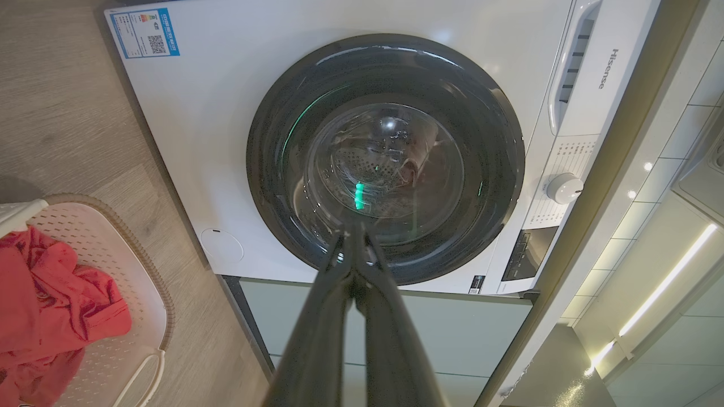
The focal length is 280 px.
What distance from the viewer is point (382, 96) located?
1.418 ft

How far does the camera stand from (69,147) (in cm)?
40.7

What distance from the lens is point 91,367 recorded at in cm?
38.4

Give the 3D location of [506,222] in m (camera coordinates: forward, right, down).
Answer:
(0.514, 0.268, 0.035)

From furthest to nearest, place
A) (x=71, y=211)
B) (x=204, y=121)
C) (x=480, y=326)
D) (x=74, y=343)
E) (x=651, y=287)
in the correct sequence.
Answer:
(x=651, y=287) > (x=480, y=326) > (x=204, y=121) > (x=74, y=343) > (x=71, y=211)

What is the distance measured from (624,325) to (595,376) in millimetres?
316

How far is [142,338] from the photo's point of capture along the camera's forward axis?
0.420m

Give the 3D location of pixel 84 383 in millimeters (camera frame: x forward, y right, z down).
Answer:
(366, -389, 254)

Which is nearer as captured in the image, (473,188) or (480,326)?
(473,188)

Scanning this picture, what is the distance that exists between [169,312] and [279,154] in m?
0.313

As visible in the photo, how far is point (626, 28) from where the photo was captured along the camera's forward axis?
14.01 inches

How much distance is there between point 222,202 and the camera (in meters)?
0.597

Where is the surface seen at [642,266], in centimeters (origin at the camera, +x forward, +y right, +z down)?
(108.9, 114.6, 26.0)

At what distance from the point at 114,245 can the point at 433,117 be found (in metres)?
0.502

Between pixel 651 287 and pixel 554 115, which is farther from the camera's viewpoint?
pixel 651 287

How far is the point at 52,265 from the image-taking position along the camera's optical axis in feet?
1.103

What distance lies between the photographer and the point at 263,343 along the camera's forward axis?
96.9 centimetres

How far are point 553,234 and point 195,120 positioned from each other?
2.465 ft

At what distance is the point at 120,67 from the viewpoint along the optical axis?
1.549ft

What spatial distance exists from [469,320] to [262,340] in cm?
68.4

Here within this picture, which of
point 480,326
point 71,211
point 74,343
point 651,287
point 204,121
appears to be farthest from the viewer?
point 651,287

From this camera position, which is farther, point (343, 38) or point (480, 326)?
point (480, 326)

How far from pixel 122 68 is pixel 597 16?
763mm
